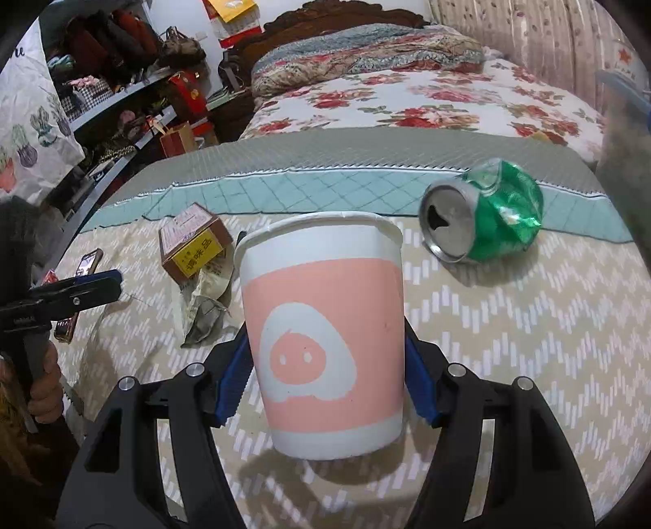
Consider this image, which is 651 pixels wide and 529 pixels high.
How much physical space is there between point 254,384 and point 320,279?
4.33 inches

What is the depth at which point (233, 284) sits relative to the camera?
201 millimetres

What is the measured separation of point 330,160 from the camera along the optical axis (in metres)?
0.309

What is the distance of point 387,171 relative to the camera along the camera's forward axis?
0.876 feet

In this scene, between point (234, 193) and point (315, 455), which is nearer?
point (315, 455)

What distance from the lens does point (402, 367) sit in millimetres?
84

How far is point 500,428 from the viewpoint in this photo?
53mm

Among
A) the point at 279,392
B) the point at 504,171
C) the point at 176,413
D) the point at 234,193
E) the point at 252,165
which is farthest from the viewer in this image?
the point at 252,165

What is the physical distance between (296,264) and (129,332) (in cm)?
23.1

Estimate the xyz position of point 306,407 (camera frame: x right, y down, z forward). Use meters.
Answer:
(-0.006, 0.047, 0.071)

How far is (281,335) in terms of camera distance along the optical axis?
0.251 ft

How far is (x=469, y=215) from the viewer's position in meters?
0.135

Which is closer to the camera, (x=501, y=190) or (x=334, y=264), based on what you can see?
(x=334, y=264)

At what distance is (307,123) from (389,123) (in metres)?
0.240

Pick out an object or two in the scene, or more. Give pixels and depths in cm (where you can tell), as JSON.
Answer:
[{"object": "phone", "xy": [87, 260]}, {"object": "crushed green can", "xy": [483, 212], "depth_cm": 13.1}]

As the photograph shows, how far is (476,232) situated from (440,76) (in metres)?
1.150

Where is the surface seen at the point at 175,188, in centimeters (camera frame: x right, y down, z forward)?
(-25.9, -12.6, 36.6)

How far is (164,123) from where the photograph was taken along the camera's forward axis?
4.388 feet
